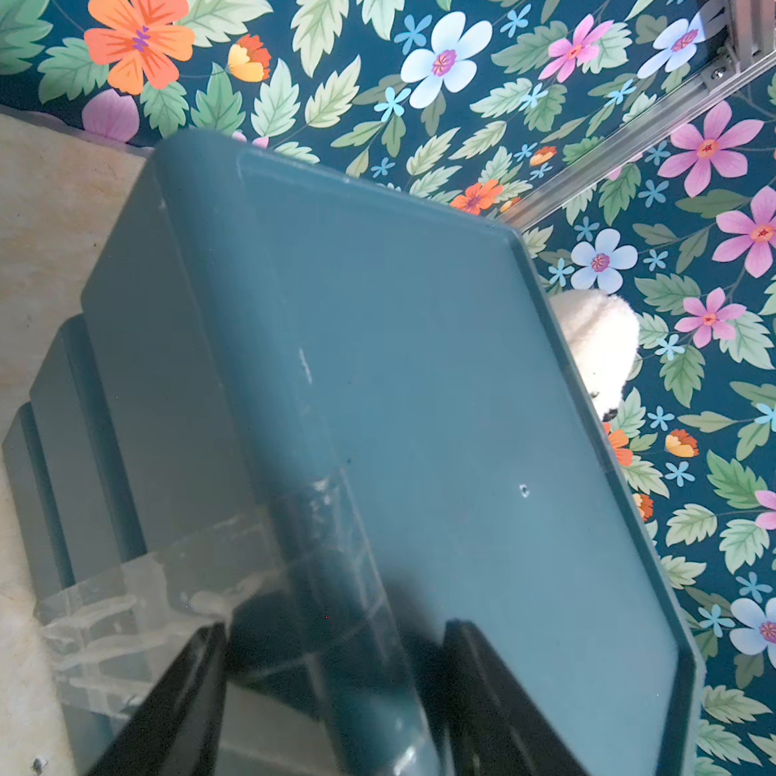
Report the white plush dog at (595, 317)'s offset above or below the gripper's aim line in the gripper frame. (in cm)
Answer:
down by 3.8 cm
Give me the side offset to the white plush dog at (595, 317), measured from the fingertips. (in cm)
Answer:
right by 23.6 cm
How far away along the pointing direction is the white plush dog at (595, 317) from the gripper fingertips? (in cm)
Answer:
about 33.7 cm
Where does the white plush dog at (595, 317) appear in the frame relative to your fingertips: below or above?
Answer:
above
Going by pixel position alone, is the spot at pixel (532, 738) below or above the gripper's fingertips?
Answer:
below
